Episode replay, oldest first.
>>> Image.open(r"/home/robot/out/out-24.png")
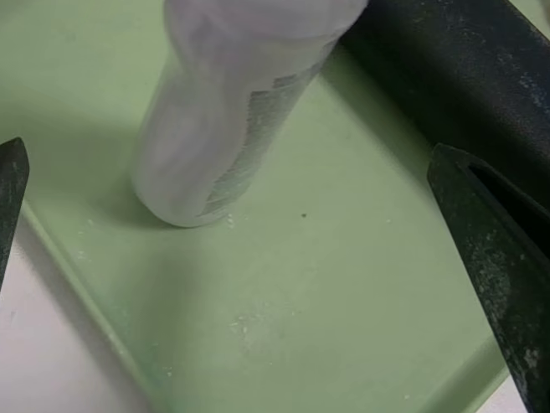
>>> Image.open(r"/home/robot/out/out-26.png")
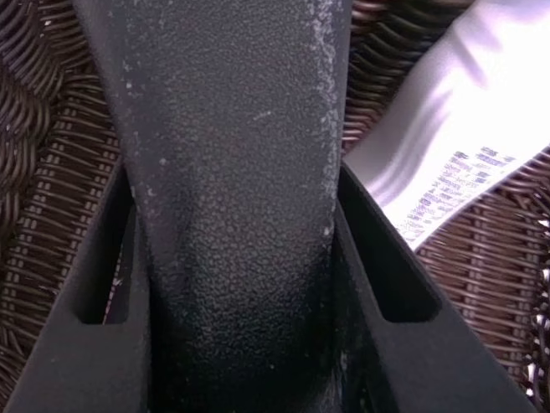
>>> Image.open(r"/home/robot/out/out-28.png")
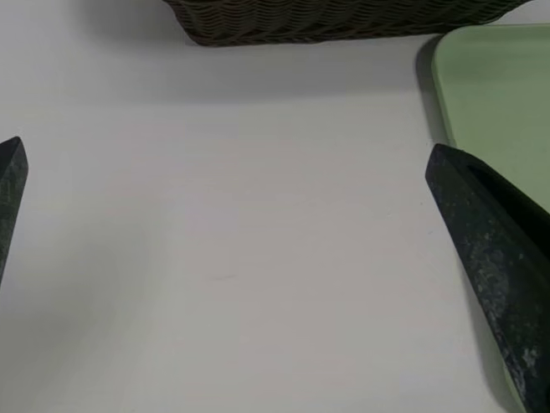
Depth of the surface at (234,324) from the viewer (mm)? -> 315 millimetres
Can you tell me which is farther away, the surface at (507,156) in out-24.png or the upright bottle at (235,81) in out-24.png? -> The surface at (507,156) in out-24.png
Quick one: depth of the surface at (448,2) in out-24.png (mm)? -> 227 millimetres
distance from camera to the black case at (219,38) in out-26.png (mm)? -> 70 millimetres
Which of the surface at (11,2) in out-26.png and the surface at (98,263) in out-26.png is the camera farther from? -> The surface at (11,2) in out-26.png
